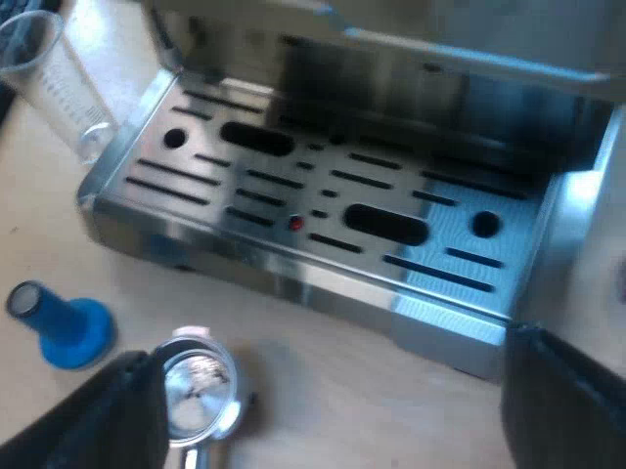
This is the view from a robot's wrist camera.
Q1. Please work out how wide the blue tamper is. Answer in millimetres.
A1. 46

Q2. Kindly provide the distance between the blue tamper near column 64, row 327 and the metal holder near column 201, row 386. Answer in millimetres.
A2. 108

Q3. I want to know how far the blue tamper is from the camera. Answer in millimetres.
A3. 388

